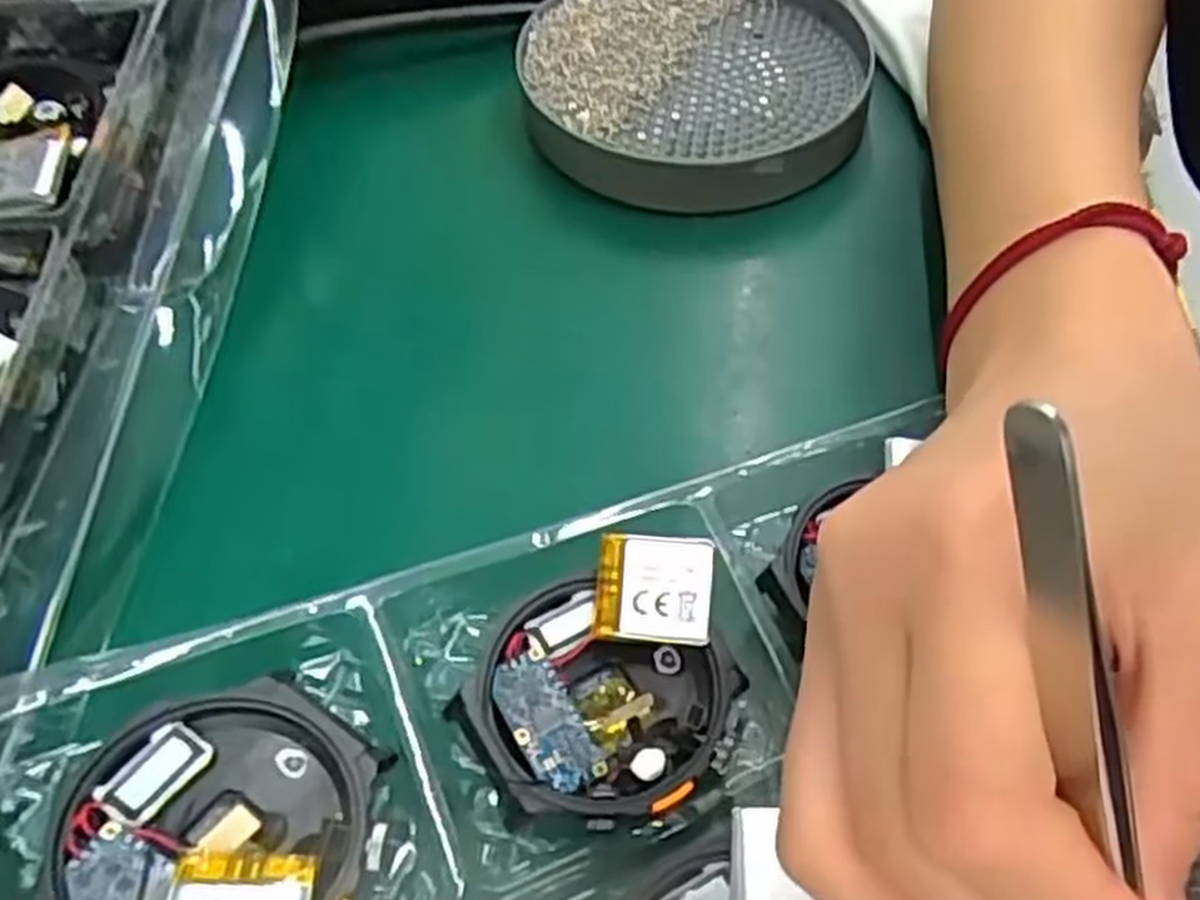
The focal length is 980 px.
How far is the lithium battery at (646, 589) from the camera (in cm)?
19.6
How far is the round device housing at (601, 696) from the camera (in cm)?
19.1
